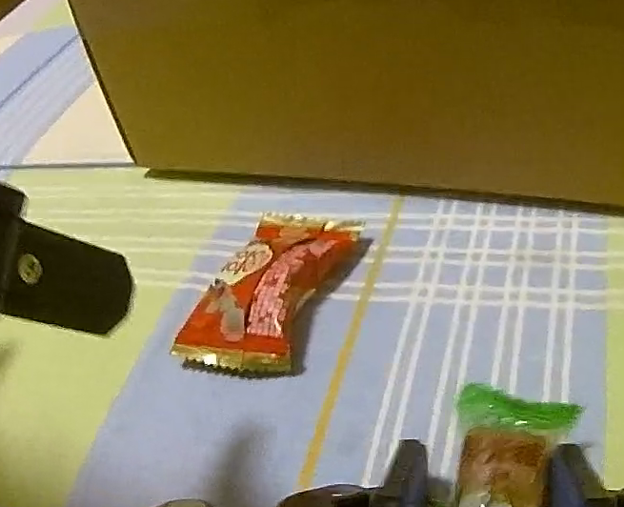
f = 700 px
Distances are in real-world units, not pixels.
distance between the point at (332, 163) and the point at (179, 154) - 7.4 centimeters
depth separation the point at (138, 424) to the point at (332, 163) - 5.7 centimeters
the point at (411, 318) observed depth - 21.6 centimeters
